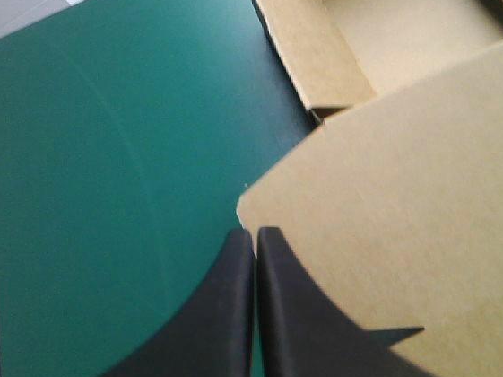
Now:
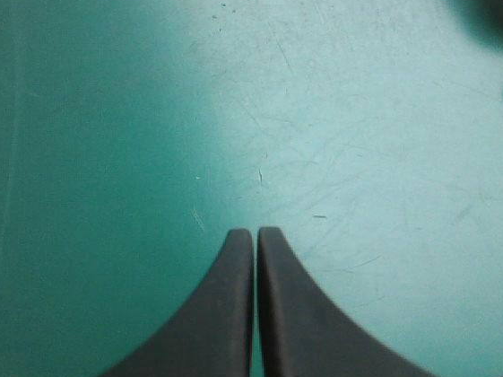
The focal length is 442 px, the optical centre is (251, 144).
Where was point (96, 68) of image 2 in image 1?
hidden
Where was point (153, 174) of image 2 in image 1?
out of view
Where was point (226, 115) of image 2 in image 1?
hidden
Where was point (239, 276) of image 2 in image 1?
on the gripper
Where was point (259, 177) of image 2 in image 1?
out of view
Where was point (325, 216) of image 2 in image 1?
out of view
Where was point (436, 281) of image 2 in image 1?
out of view
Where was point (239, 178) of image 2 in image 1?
out of view
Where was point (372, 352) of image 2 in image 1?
on the gripper
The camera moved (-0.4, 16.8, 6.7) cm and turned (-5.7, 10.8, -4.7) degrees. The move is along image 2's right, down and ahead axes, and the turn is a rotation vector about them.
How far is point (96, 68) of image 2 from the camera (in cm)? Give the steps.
In image 1: hidden, so can't triangulate
Estimated depth: about 35.2 cm
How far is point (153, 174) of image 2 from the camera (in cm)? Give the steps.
In image 1: out of view, so can't triangulate
Estimated depth: about 32.7 cm
